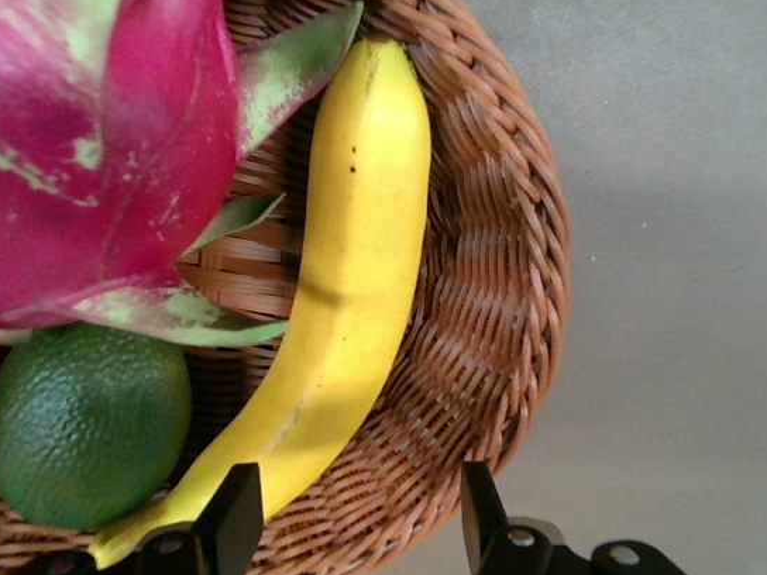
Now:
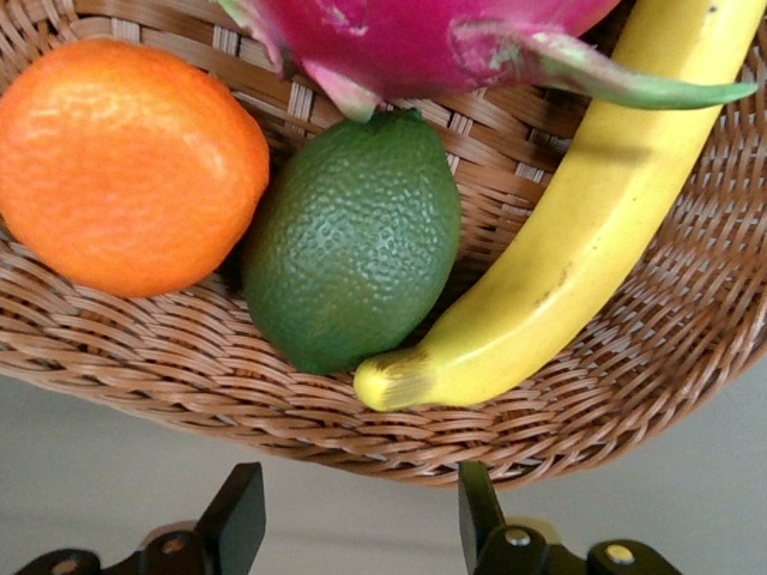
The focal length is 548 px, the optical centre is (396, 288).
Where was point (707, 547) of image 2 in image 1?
hidden
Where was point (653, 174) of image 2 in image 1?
[355, 314]
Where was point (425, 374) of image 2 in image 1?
hidden
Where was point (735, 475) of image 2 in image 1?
[603, 508]
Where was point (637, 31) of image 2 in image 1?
[313, 180]
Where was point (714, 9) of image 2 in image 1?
[353, 169]
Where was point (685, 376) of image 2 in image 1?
[442, 483]
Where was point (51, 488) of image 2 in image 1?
out of view
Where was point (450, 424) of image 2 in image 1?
hidden
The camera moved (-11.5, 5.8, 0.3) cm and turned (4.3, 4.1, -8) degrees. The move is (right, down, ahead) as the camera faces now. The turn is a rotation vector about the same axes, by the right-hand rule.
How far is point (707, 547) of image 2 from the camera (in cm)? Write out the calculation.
In image 1: hidden, so can't triangulate
Depth by eye ~ 31.7 cm
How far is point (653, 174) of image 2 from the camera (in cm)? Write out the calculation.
In image 1: (355, 314)
Lens distortion: small
Corrected for the turn = (355, 314) rotated by (-4.3, -4.1, 8) degrees = (309, 347)
Parallax in x = 309 - 653 = -344 px
Pixels from centre = 309 - 396 = -87 px
Depth = (focal length * move right - pixels from centre * move ahead) / parallax = (548 * (-11.5) - (-87) * 0.3) / (-344) = (-6302 - (-26.1)) / (-344) = -6275.9 / (-344) = 18.2 cm
